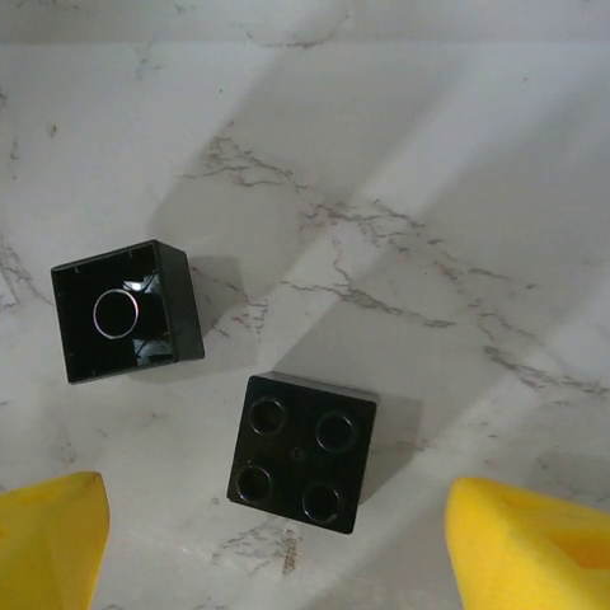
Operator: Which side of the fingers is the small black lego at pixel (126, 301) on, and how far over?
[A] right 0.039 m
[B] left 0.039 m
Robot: B
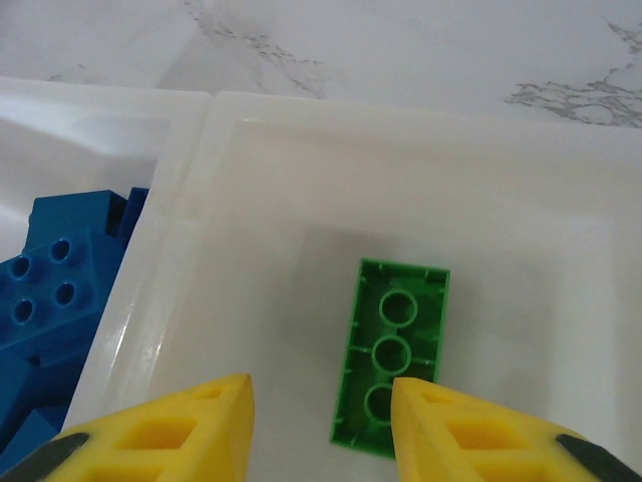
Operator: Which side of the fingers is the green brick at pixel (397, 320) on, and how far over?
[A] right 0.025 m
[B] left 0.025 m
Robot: A
